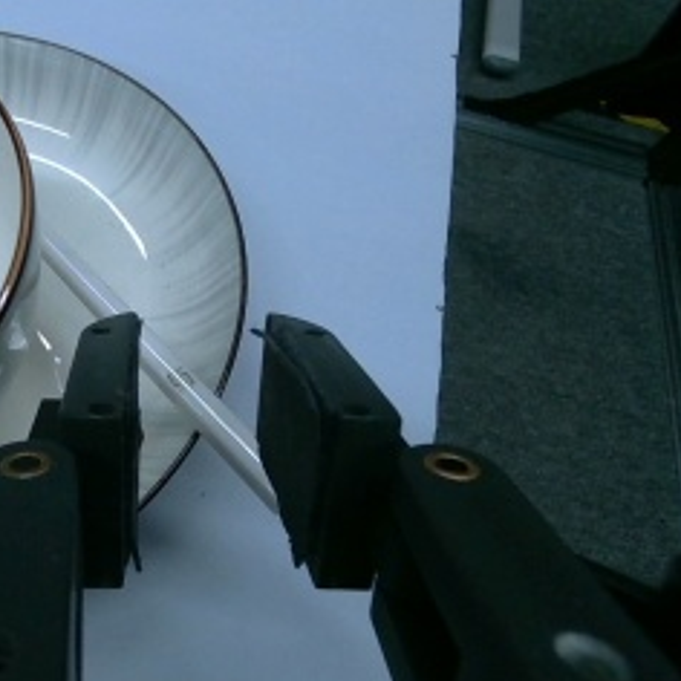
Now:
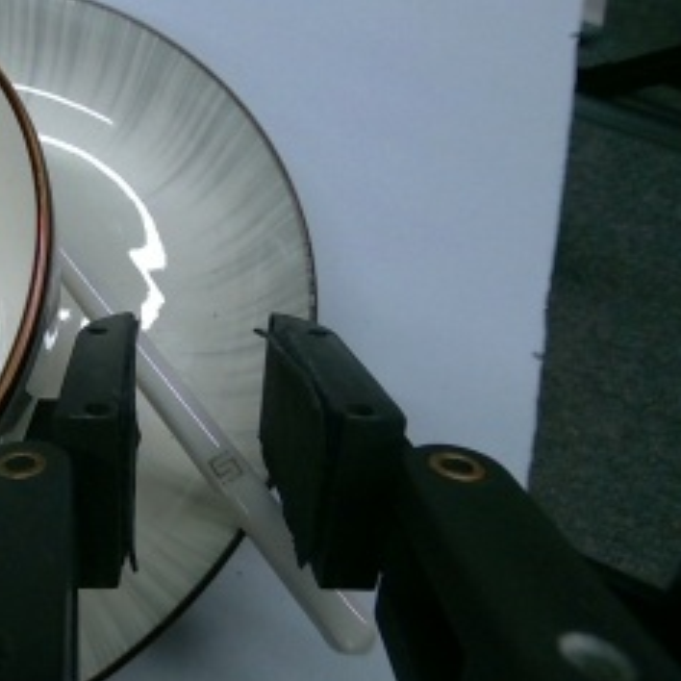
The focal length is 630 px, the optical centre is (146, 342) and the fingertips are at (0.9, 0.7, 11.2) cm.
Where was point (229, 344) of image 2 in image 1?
[180, 307]
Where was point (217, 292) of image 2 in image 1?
[169, 269]
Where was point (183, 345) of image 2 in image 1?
[146, 311]
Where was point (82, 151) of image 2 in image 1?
[53, 162]
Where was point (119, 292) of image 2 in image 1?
[92, 269]
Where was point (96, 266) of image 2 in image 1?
[70, 253]
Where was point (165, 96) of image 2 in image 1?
[117, 114]
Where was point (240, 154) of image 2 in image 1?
[180, 156]
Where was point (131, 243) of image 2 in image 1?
[98, 232]
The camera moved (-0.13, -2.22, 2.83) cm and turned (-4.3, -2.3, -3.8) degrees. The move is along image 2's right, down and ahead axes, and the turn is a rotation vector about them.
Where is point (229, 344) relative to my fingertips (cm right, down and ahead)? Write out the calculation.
Same point in image 1: (180, 307)
Lens distortion: small
With the camera's turn undone = (180, 307) rotated by (4.3, 2.3, 3.8) degrees = (210, 262)
Shift in y = 262 - 344 = -82 px
Pixels from centre = 262 - 342 = -80 px
Depth = (focal length × move down - pixels from centre × move ahead) / shift = (630 × (-2.22) - (-80) × 2.83) / (-82) = (-1398.6 - (-226.4)) / (-82) = -1172.2 / (-82) = 14.3 cm
Right of the camera = (x - centre x) × depth / focal length = (229 - 146) × 14.3 / 630 = 1.9 cm
Down from the camera = (y - centre y) × depth / focal length = (344 - 342) × 14.3 / 630 = 0.0 cm
From the fingertips = (right, down, depth) - fingertips = (1.9, 0.0, 14.3) - (0.9, 0.7, 11.2) = (1.0, -0.7, 3.1) cm
Would closing now pinch that exact spot? no
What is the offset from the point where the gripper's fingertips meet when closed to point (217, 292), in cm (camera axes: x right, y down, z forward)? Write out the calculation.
Same point in image 1: (169, 269)
Lens distortion: small
With the camera's turn undone = (169, 269) rotated by (4.3, 2.3, 3.8) degrees = (201, 223)
Shift in y = 223 - 292 = -69 px
Pixels from centre = 223 - 342 = -119 px
Depth = (focal length × move down - pixels from centre × move ahead) / shift = (630 × (-2.22) - (-119) × 2.83) / (-69) = (-1398.6 - (-336.77)) / (-69) = -1061.83 / (-69) = 15.4 cm
Right of the camera = (x - centre x) × depth / focal length = (217 - 146) × 15.4 / 630 = 1.7 cm
Down from the camera = (y - centre y) × depth / focal length = (292 - 342) × 15.4 / 630 = -1.2 cm
From the fingertips = (right, down, depth) - fingertips = (1.7, -1.2, 15.4) - (0.9, 0.7, 11.2) = (0.8, -1.9, 4.2) cm
Would closing now pinch that exact spot? no
